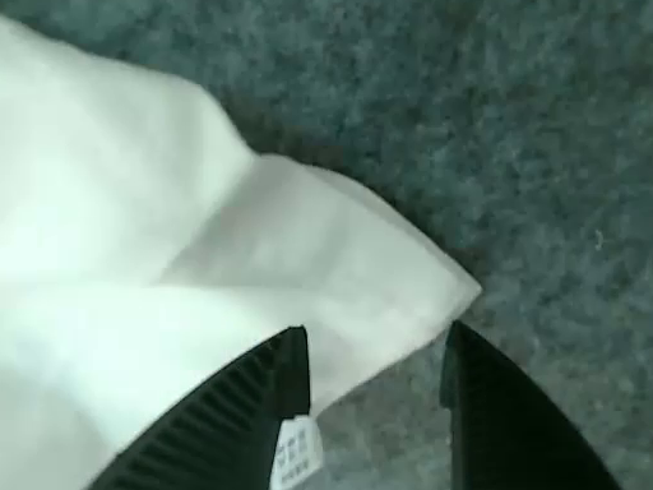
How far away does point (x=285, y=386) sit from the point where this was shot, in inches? 4.6 in.
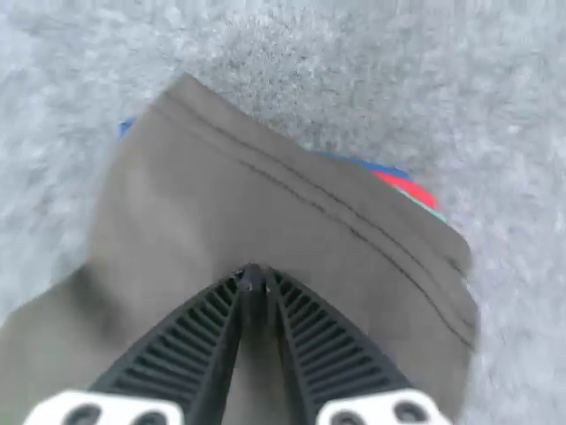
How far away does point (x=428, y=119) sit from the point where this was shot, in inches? 8.7 in.
